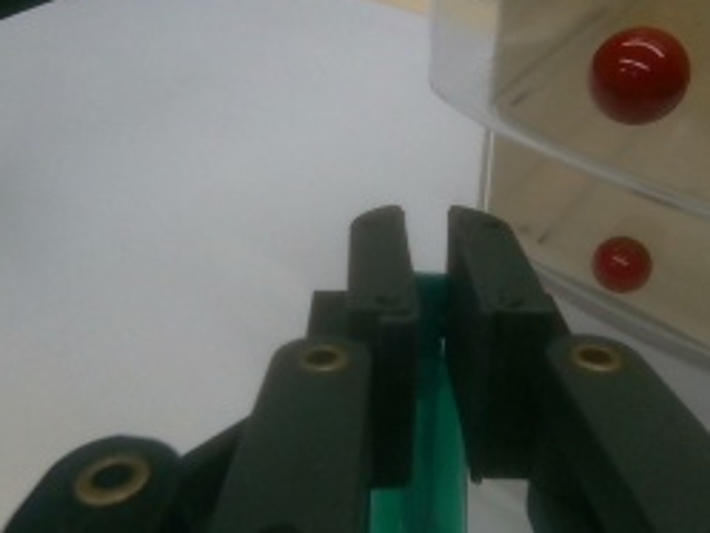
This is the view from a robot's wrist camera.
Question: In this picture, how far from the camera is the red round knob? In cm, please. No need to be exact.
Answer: 11 cm

